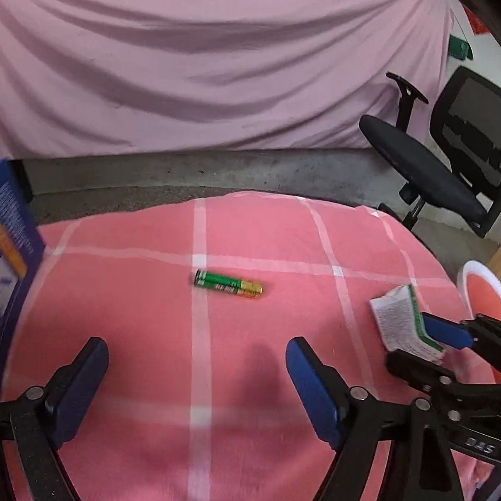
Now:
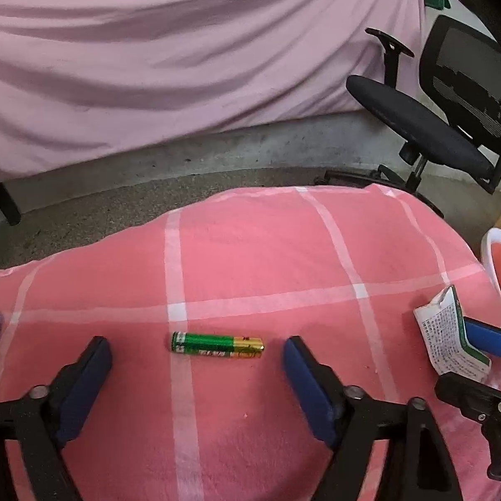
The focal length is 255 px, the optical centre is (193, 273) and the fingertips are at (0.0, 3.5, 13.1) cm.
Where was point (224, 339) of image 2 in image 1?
[234, 281]
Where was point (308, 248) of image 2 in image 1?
[301, 234]
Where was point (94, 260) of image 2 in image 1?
[133, 219]
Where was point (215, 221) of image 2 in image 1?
[233, 206]
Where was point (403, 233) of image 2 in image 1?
[379, 241]
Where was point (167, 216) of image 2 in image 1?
[194, 201]
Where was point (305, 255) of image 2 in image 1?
[298, 238]
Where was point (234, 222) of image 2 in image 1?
[248, 209]
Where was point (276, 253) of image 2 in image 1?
[277, 234]
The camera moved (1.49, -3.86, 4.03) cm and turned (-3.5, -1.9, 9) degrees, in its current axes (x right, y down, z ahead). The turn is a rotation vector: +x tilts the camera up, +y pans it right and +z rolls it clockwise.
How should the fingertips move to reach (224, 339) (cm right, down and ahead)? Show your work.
Same point in image 1: (234, 281)
Lens distortion: small
Corrected for the turn = (234, 281) rotated by (3.5, 1.9, -9) degrees = (242, 258)
Disparity in y = 258 - 339 = -81 px
Pixels from centre = 258 - 273 = -15 px
Depth = (focal length · move down - pixels from centre · move ahead) / disparity = (255 · (-3.86) - (-15) · 4.03) / (-81) = (-984.3 - (-60.45)) / (-81) = -923.85 / (-81) = 11.4 cm
Right of the camera ≈ 1.4 cm
Down from the camera ≈ 3.1 cm
From the fingertips = (right, down, depth) - fingertips = (1.4, 3.1, 11.4) - (0.0, 3.5, 13.1) = (1.4, -0.4, -1.7) cm
Would the fingertips close on that exact spot? yes
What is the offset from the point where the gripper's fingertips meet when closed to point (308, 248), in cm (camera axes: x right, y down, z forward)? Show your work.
Same point in image 1: (301, 234)
Lens distortion: small
Corrected for the turn = (301, 234) rotated by (3.5, 1.9, -9) degrees = (304, 200)
Disparity in y = 200 - 248 = -48 px
Pixels from centre = 200 - 273 = -73 px
Depth = (focal length · move down - pixels from centre · move ahead) / disparity = (255 · (-3.86) - (-73) · 4.03) / (-48) = (-984.3 - (-294.19)) / (-48) = -690.11 / (-48) = 14.4 cm
Right of the camera ≈ 7.0 cm
Down from the camera ≈ -1.5 cm
From the fingertips = (right, down, depth) - fingertips = (7.0, -1.5, 14.4) - (0.0, 3.5, 13.1) = (7.0, -5.0, 1.3) cm
Would the fingertips close on that exact spot? no
